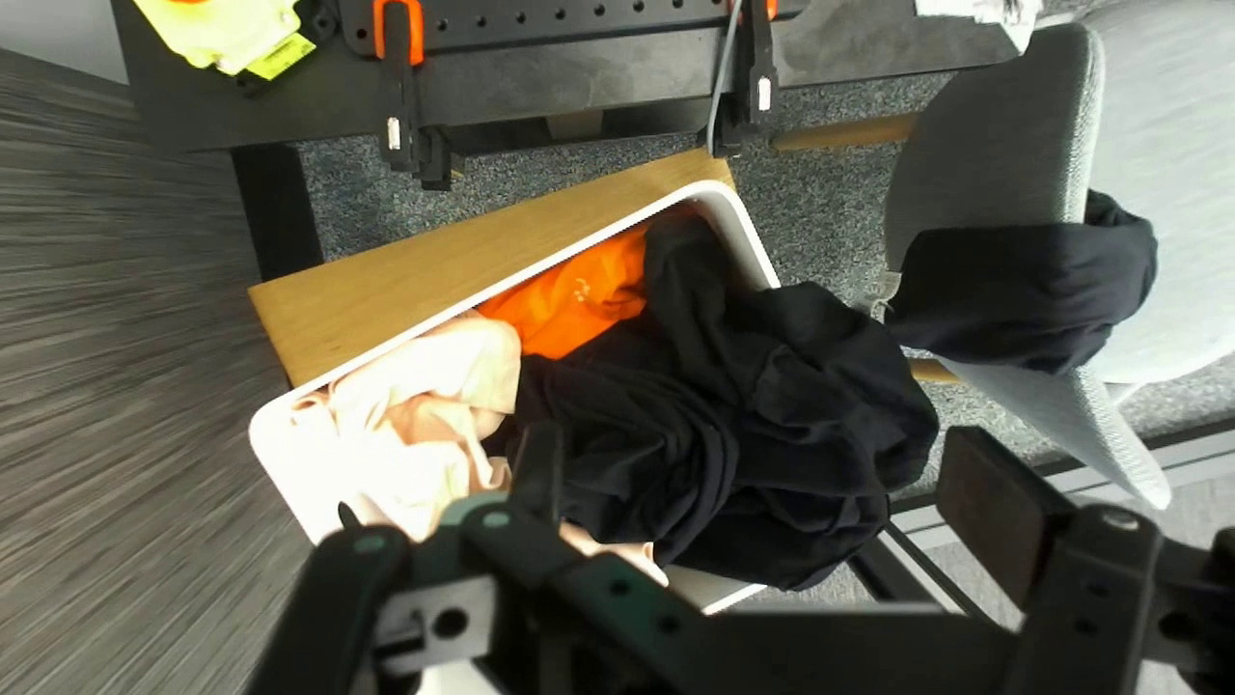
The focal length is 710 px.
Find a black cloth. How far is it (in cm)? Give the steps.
Pixel: (1023, 289)
Opposite edges: (1008, 226), (1042, 371)
Size in the image = sqrt((1042 - 1008)^2 + (371 - 226)^2) = 149 px
Physical size ≈ 11.5 cm
Depth = focal length * physical size / size in the image = 710 * 11.5 / 149 = 54.8 cm
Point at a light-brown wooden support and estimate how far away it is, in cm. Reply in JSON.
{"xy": [415, 281], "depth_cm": 62.8}
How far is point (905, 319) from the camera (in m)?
0.665
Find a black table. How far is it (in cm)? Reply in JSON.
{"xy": [598, 83], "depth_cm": 47.1}
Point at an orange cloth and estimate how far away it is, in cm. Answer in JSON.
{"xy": [579, 295], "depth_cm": 59.9}
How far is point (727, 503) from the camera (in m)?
0.540
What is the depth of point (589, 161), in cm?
126.5
